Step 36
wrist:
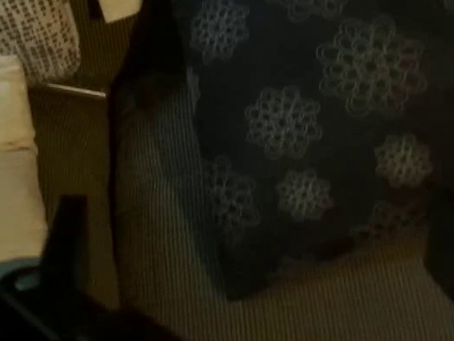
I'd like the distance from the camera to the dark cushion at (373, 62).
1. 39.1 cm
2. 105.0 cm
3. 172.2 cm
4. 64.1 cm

4.

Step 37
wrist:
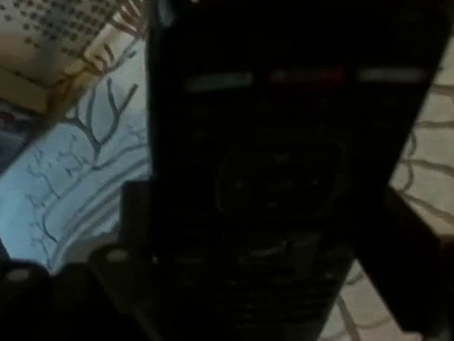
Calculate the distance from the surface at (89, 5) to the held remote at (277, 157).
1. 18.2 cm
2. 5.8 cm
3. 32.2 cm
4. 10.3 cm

3.

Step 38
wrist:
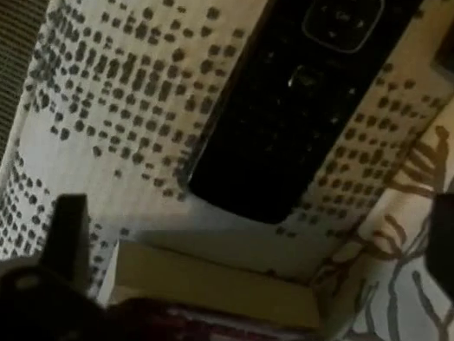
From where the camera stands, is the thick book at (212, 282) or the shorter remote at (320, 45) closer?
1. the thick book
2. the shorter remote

2.

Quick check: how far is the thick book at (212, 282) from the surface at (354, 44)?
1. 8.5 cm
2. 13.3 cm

2.

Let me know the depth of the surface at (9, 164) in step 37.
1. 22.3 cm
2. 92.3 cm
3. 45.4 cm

3.

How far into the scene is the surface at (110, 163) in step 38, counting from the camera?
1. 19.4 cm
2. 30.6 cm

2.

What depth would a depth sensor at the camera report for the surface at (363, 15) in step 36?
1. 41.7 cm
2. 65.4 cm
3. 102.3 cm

2.

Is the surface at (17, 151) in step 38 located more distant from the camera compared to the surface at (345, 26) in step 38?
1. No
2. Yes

2.

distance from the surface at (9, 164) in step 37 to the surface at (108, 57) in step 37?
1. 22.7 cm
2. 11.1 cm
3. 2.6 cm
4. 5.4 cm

2.

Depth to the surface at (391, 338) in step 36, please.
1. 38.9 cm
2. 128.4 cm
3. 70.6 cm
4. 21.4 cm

3.

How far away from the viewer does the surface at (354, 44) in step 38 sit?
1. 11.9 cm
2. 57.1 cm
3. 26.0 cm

3.

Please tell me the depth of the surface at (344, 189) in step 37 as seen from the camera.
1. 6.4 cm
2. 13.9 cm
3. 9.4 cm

2.

